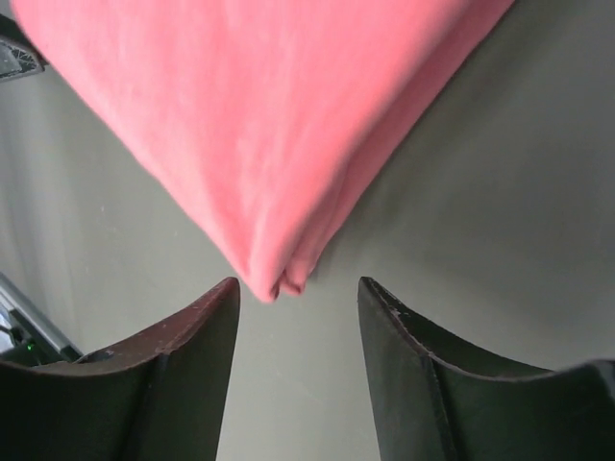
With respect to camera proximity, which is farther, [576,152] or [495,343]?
[495,343]

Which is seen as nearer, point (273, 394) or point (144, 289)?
point (273, 394)

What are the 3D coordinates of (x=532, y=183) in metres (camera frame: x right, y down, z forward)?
(0.079, -0.019, 0.131)

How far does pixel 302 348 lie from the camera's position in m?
0.23

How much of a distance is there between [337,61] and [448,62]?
1.54 inches

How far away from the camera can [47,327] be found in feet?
1.71

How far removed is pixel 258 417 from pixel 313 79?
23.6cm

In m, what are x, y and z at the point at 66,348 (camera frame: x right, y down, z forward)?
(-0.318, 0.148, 0.497)

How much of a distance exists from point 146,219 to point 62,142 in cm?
12.8

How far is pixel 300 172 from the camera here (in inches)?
6.22

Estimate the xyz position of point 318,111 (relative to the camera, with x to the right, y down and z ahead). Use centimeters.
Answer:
(0.5, -4.9, 14.8)

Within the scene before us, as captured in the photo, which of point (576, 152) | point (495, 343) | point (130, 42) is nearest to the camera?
point (576, 152)

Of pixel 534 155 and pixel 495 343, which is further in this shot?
pixel 495 343

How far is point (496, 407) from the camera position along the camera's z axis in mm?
46

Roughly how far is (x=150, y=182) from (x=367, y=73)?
19.1 centimetres

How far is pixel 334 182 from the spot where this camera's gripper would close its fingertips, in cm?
4.5

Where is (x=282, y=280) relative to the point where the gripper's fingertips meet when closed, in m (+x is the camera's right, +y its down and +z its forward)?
(-0.009, 0.002, 0.041)

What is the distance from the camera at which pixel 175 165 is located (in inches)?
7.98

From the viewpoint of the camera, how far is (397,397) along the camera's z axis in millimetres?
90

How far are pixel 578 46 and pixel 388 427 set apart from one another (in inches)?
4.94

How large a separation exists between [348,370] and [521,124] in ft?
0.49

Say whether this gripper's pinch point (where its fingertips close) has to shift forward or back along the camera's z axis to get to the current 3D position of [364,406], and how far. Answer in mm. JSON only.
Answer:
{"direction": "forward", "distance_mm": 60}

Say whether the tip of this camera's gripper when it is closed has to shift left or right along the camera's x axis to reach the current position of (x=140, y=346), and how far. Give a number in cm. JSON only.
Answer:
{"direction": "left", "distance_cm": 3.2}

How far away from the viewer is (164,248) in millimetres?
283

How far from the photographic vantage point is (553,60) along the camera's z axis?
0.387 ft

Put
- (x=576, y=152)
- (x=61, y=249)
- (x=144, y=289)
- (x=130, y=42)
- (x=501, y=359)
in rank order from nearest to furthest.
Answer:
(x=501, y=359) → (x=576, y=152) → (x=130, y=42) → (x=144, y=289) → (x=61, y=249)

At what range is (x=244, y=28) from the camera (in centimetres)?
15.8
